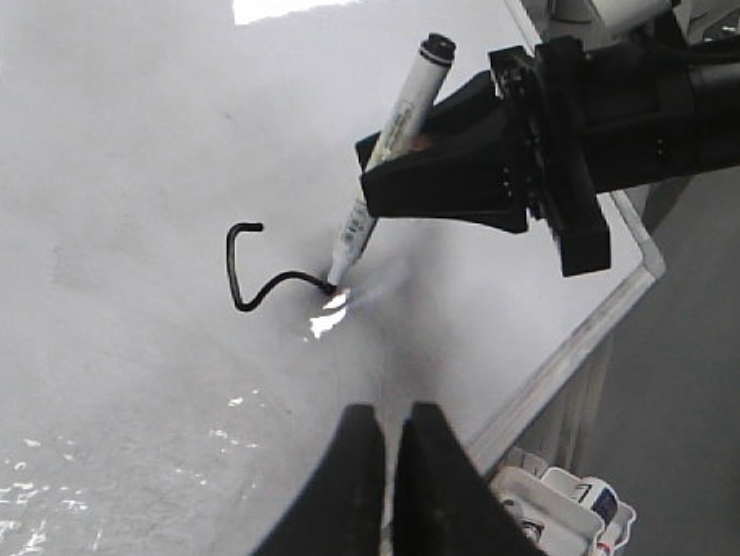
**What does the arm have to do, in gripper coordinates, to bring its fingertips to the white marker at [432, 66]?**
1.9 cm to the right, 2.1 cm up and 23.2 cm forward

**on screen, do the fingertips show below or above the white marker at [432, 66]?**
below

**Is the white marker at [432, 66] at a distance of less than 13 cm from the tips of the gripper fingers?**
no

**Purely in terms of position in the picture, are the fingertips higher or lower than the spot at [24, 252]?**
lower

